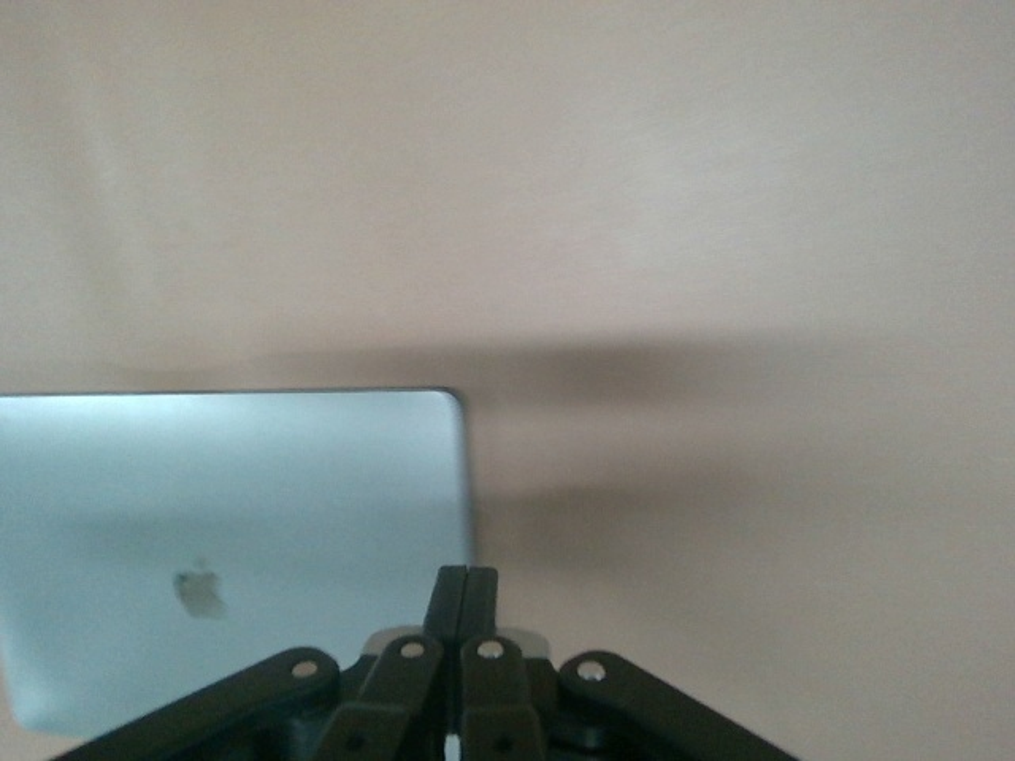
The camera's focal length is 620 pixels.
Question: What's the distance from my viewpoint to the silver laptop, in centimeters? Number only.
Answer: 33.5

